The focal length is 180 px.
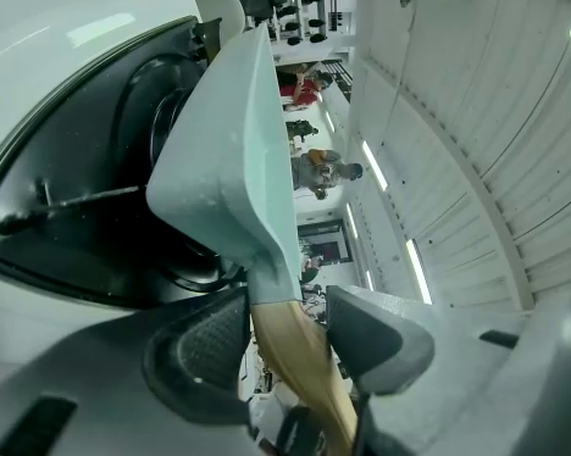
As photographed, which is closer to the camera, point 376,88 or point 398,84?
point 398,84

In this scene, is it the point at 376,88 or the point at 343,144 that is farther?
the point at 343,144

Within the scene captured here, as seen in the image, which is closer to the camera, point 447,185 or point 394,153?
point 447,185

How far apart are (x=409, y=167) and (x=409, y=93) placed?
1.176m

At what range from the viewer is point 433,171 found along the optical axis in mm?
2020

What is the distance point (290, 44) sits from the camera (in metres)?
2.008

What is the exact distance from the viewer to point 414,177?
2.511 m

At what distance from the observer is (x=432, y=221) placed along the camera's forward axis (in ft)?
7.462

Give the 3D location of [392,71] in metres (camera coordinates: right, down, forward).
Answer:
(1.778, -2.500, 2.098)

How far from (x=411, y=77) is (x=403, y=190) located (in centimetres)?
188.1

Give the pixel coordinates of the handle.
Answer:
(297, 359)

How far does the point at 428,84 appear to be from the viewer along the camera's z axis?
5.040 feet

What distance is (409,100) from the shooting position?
1911 millimetres

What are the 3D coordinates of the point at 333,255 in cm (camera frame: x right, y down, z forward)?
(116.7, 68.3, 444.5)

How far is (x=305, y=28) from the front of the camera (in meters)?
1.803

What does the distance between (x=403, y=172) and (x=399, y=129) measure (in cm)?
74.4

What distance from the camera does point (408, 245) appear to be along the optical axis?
2.446m

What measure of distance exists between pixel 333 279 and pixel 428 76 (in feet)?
14.037
